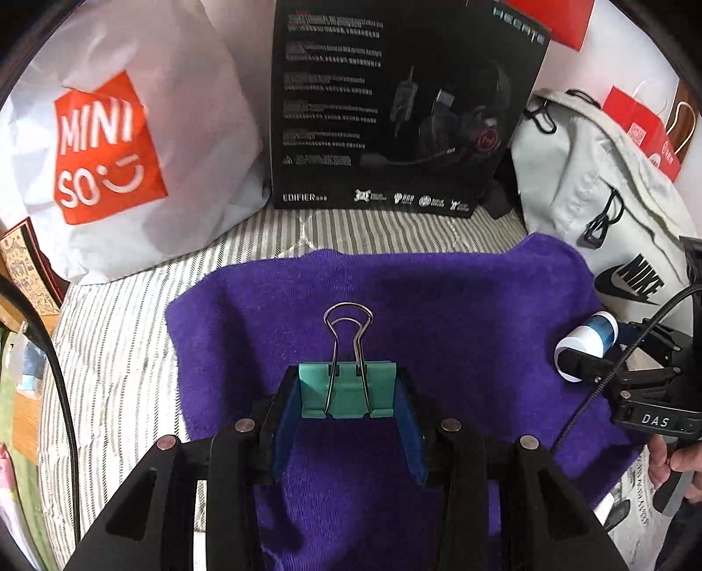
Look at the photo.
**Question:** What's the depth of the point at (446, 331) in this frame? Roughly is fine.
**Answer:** 18 cm

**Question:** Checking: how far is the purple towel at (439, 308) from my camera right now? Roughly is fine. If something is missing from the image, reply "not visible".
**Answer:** 18 cm

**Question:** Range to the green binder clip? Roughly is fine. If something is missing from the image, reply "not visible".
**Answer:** 11 cm

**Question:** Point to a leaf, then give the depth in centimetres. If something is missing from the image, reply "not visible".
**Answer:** not visible

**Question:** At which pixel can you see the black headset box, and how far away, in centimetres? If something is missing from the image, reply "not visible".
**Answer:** (395, 106), 16 cm

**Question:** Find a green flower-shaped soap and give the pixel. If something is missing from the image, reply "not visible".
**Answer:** not visible

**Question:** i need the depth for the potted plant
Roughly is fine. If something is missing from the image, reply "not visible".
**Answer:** not visible

